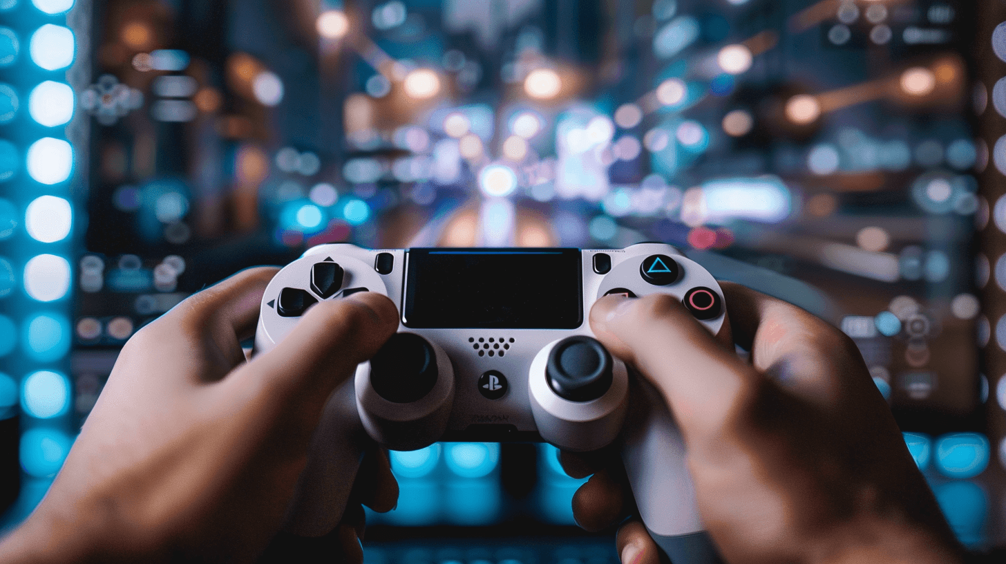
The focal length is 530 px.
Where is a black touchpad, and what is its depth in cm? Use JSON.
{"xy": [493, 289], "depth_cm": 17.1}
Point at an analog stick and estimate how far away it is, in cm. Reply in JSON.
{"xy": [403, 369], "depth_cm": 14.9}
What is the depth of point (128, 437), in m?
0.12
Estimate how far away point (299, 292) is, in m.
0.16
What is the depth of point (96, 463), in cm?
12.0
